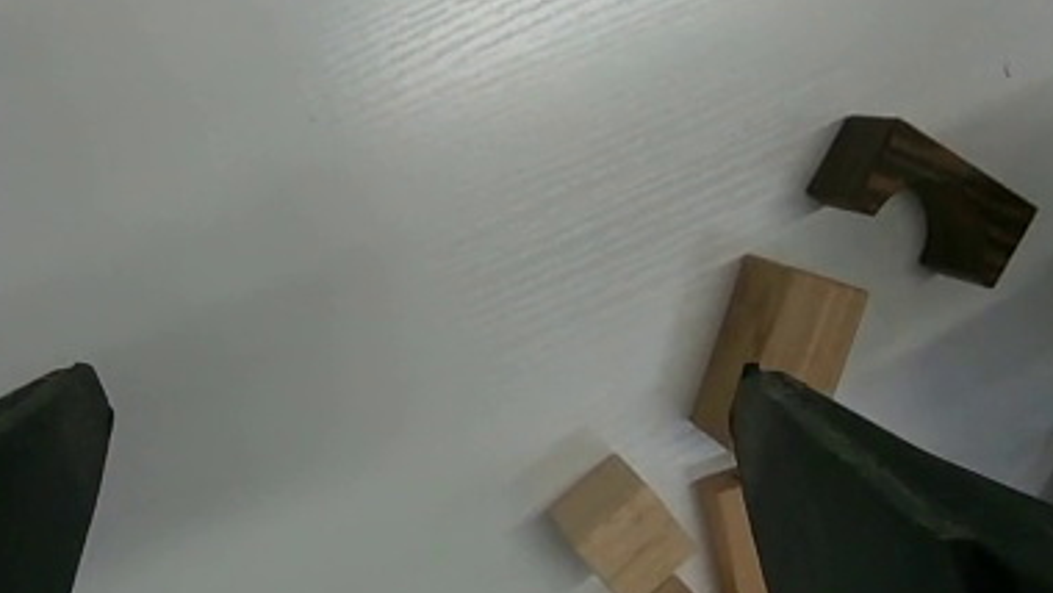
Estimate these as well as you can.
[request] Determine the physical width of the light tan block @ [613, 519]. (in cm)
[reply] 3.9 cm.
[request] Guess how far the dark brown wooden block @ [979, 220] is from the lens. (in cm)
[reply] 33.9 cm.
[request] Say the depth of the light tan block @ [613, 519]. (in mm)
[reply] 329 mm.
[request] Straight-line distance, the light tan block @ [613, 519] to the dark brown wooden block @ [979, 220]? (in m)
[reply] 0.148 m.
